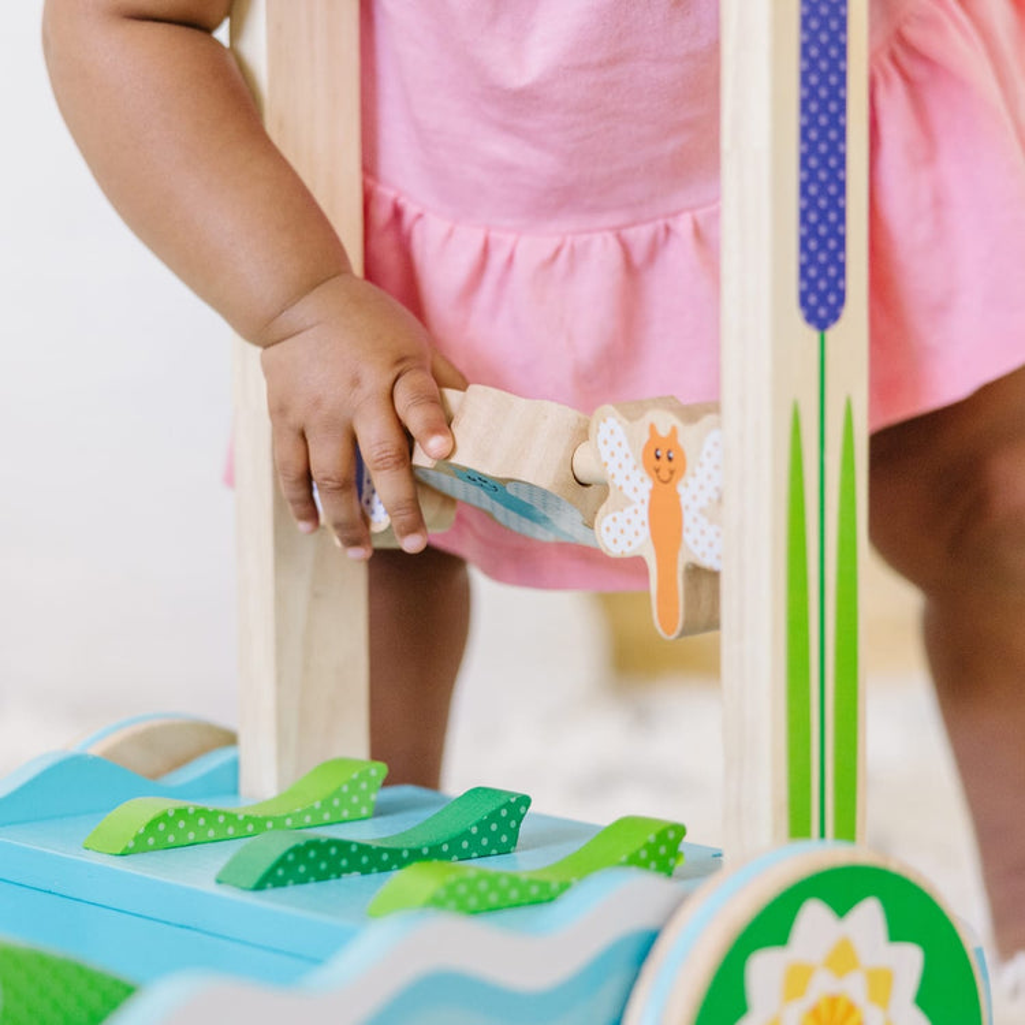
What's the distance to the wooden toy panel seen at (517, 463) from the camera position? (Unit: cm) Answer: 81.7
In this image, which is closer: pixel (276, 254) or the green wave cutout seen at (535, 882)? Answer: green wave cutout seen at (535, 882)
How far does the green wave cutout seen at (535, 882) sit from the green polka dot wave piece seen at (387, 853)? (Unit: cm) Answer: 6.5
Give me the range from the camera to the green polka dot wave piece seen at (387, 853). (Unit: cm) Answer: 78.9
Give an estimate of the distance between pixel (741, 839) and the wooden toy panel seen at (517, 463). (Unit: cm) Answer: 15.5
pixel (468, 73) or pixel (741, 839) nearer to camera Answer: pixel (741, 839)
How far is pixel (468, 73) from pixel (276, 254)? (Unit: cm) Answer: 12.3
